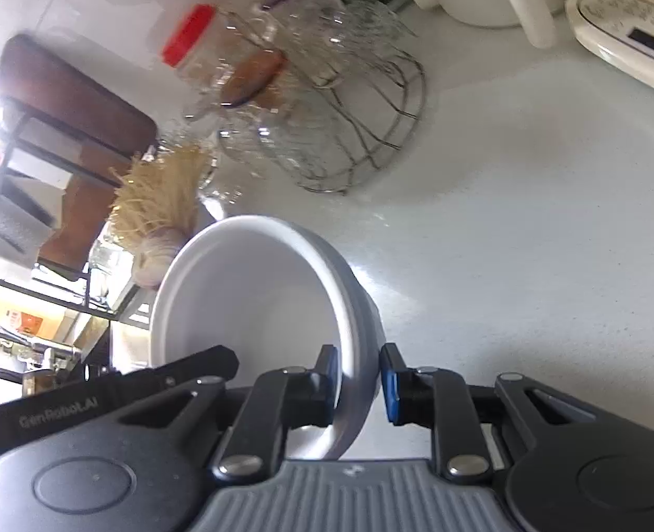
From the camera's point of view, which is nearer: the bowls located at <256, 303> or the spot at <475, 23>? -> the bowls located at <256, 303>
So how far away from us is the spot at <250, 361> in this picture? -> 19.3 centimetres
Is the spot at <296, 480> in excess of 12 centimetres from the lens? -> no
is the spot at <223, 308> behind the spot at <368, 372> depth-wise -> yes
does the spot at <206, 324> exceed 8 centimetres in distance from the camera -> yes
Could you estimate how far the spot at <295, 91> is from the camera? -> 26.6 centimetres
